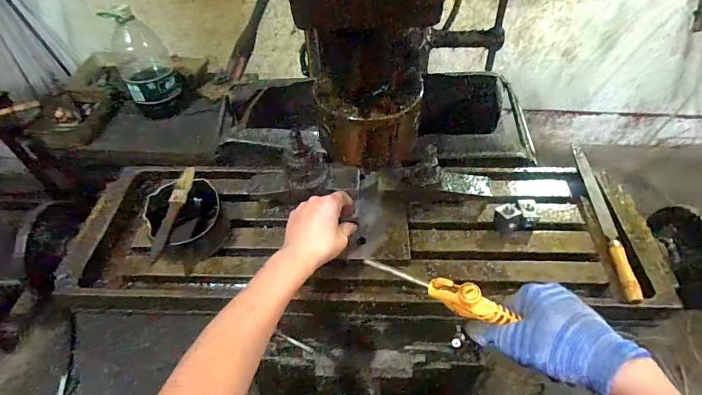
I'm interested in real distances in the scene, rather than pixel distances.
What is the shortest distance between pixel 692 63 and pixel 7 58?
2.810 meters

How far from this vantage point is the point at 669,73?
5.343 ft

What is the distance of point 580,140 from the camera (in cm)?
191.6

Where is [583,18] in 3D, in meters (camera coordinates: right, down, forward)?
(0.895, -0.689, 1.508)

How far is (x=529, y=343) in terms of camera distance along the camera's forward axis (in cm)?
32.5

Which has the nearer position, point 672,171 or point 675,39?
point 675,39

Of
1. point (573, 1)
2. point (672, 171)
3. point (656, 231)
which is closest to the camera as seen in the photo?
point (656, 231)

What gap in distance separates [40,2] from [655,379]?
7.129 feet

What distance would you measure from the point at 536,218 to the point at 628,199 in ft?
0.540

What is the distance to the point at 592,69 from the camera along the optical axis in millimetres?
1645

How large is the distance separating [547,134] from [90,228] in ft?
6.312

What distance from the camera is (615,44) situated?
157.2 cm

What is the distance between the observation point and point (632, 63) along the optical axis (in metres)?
1.619

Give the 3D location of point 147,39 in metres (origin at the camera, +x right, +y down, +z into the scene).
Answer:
(-0.679, -0.528, 1.308)

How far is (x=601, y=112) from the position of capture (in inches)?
70.86

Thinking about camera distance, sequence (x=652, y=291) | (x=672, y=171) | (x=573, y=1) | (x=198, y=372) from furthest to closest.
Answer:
(x=672, y=171)
(x=573, y=1)
(x=652, y=291)
(x=198, y=372)

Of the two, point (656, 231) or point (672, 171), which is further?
point (672, 171)

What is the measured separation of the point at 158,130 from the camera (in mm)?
1440

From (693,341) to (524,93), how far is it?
1.087 metres

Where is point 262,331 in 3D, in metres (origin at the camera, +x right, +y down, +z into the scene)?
(-0.083, 0.125, 0.366)

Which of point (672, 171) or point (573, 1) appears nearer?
point (573, 1)

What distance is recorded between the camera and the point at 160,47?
1352 mm

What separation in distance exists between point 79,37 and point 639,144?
8.634 feet
